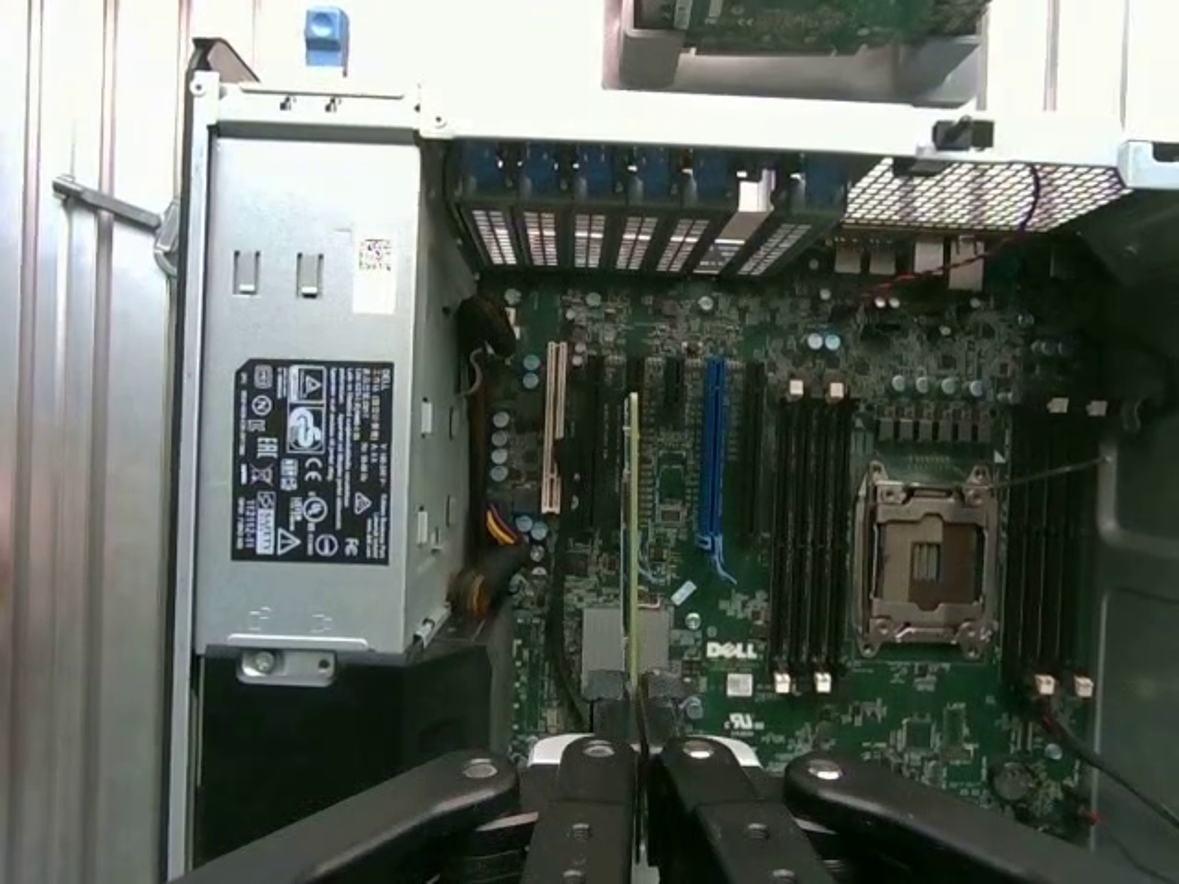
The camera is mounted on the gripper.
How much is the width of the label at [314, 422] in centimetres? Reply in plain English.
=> I'd estimate 5.0 centimeters.
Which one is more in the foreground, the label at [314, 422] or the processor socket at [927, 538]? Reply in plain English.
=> I'd say the label.
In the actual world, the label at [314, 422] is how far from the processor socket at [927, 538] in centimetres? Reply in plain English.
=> Somewhere around 30.7 centimeters.
